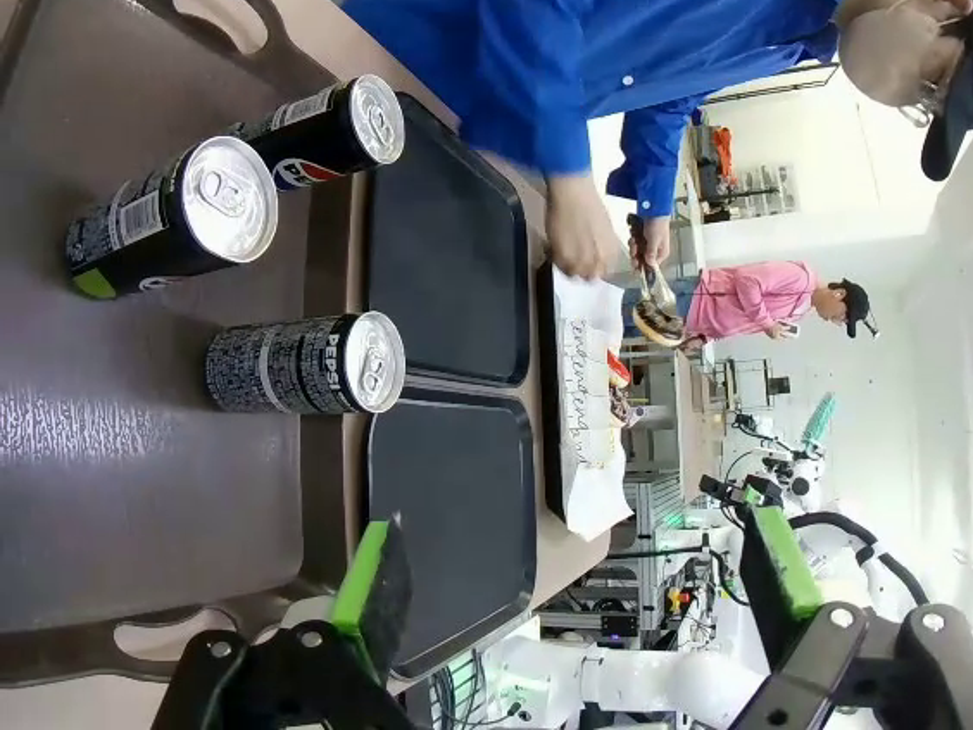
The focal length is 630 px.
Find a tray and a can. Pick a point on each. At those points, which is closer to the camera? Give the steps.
Tray: pixel (445, 268), depth: about 62.4 cm
Can: pixel (200, 213), depth: about 20.7 cm
Depths: 20.7 < 62.4
Closer: can
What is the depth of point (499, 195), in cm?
77.3
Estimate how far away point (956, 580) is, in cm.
352.3
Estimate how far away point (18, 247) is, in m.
0.219
